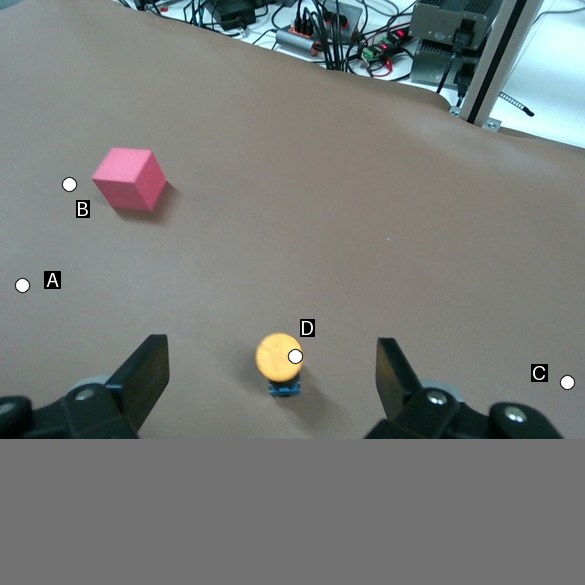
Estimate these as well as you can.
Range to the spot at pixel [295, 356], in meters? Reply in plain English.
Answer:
Estimated at 0.287 m.
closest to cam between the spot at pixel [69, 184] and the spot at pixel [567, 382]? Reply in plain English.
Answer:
Looks like the spot at pixel [567, 382].
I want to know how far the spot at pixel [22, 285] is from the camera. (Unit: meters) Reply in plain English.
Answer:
0.427 m from the camera.
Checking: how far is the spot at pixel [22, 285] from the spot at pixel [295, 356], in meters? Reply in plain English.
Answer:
Roughly 0.362 m in a straight line.
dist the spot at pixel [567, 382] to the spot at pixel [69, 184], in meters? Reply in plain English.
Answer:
0.659 m
